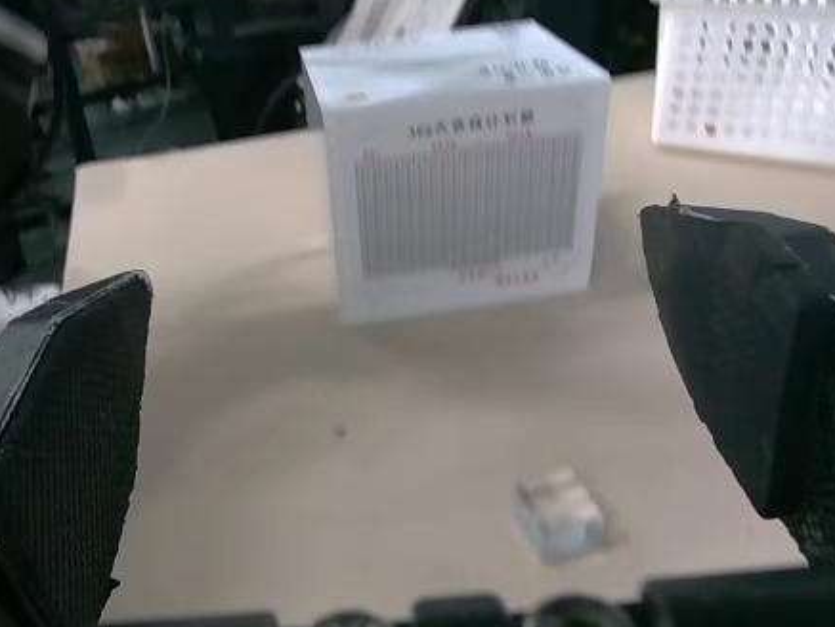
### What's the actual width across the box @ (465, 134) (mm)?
Best guess: 154 mm.

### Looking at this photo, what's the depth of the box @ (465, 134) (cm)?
41.5 cm.

